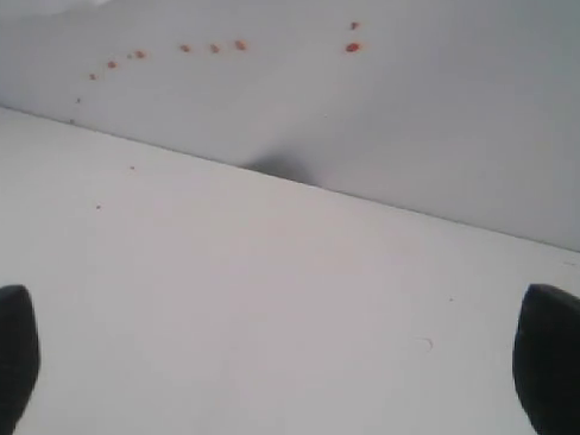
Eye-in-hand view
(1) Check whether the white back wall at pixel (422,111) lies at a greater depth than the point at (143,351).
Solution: Yep
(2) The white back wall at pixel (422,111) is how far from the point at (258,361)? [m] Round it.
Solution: It comes to 0.22 m.
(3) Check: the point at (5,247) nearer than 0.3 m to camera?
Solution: Nope
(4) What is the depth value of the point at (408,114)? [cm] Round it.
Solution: Depth: 44 cm.
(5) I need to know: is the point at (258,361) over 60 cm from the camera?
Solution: Nope
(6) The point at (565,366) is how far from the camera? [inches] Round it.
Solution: Looks like 4 in.
